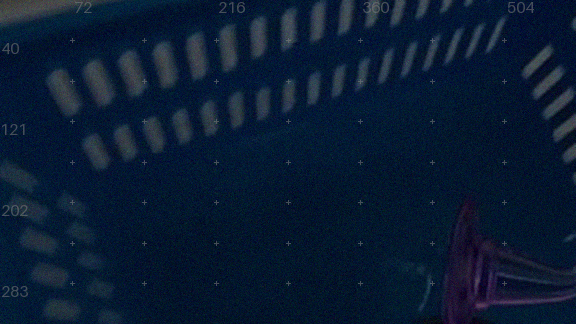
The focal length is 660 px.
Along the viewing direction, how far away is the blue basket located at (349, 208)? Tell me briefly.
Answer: 18.1 cm from the camera.
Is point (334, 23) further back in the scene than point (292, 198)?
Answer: Nope.
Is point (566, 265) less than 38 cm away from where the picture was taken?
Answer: Yep.
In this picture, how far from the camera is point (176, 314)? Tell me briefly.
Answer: Roughly 17.0 cm.
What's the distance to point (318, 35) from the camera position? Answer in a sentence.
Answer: It's about 15.9 cm away.
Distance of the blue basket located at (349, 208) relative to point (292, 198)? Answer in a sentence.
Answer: It's about 1.6 cm.
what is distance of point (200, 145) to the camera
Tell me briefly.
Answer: 17.8 cm, roughly.
